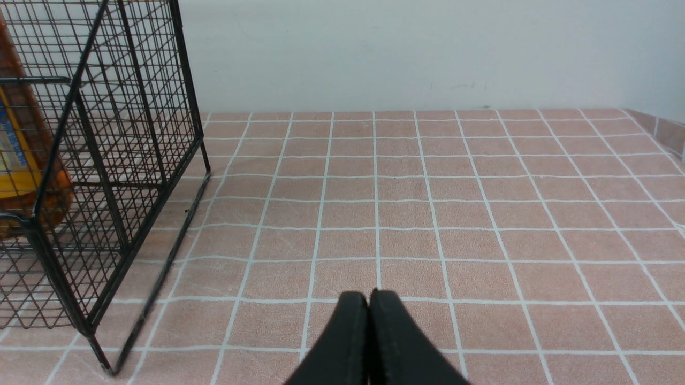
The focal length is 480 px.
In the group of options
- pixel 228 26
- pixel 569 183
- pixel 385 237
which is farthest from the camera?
pixel 228 26

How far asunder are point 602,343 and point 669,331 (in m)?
0.050

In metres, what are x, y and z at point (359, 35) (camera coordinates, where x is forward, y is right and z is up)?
(0.553, 0.007, 0.189)

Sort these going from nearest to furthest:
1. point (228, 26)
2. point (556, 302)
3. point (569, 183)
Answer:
1. point (556, 302)
2. point (569, 183)
3. point (228, 26)

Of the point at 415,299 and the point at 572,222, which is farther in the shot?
the point at 572,222

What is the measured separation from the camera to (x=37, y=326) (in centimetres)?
32.5

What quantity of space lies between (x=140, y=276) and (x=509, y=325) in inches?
10.58

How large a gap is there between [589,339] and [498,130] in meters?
0.305

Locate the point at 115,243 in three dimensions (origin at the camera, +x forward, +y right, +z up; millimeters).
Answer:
(381, -185, -33)

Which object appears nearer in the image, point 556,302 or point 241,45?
point 556,302

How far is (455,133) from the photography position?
0.561 m

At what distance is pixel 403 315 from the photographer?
3.94 inches

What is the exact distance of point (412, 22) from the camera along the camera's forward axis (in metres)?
0.544

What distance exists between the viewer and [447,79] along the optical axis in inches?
23.15

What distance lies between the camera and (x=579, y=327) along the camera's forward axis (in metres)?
0.325

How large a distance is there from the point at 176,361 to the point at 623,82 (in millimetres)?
579

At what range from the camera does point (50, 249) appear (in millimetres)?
243

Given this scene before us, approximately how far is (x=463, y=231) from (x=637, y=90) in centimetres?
35.8

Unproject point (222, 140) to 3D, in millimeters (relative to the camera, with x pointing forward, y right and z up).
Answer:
(549, -147, 69)

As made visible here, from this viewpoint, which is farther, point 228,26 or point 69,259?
point 228,26

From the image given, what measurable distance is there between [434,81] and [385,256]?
28.9cm

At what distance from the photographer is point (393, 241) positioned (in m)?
0.399

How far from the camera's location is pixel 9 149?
0.342 meters
